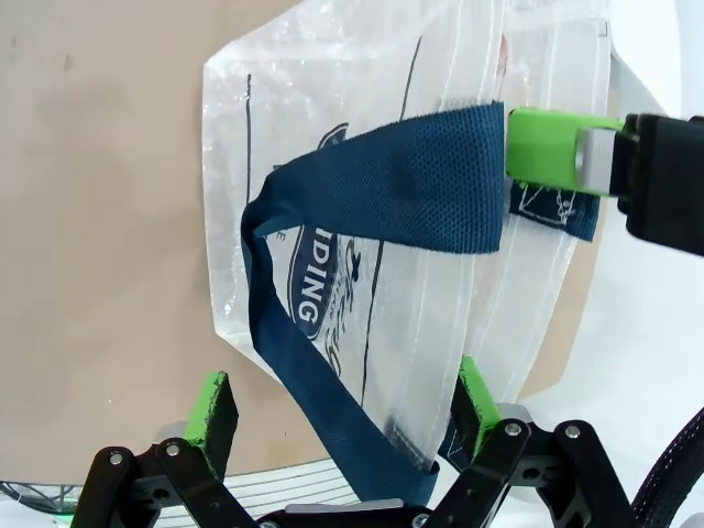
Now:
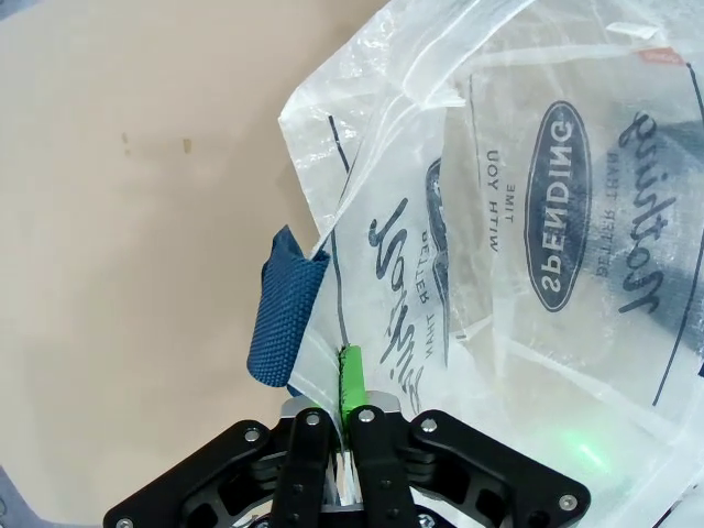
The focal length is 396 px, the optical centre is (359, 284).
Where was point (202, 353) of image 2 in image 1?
[29, 292]
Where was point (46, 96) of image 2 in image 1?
out of view
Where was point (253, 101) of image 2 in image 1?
[149, 35]
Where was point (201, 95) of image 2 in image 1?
[103, 16]
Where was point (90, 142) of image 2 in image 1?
out of view
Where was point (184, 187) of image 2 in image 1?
[54, 106]
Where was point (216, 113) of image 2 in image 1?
[109, 38]
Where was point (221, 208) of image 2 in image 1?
[82, 137]
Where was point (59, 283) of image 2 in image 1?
out of view
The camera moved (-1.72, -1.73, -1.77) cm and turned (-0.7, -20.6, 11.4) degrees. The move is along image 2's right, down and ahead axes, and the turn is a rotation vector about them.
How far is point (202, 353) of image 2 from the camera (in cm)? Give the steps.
Match in image 1: (29, 292)
Lens distortion: too large to triangulate
Depth by eye ~ 34.5 cm
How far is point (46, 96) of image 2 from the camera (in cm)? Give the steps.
Match in image 1: out of view, so can't triangulate
Depth by eye ~ 25.5 cm
